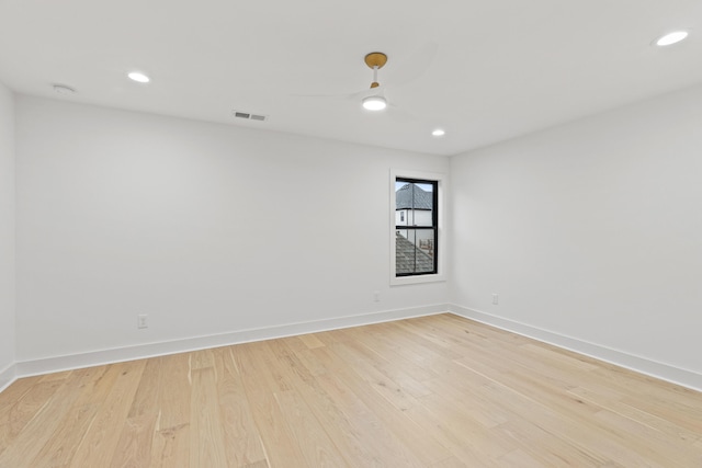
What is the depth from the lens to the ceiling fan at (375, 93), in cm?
199.1
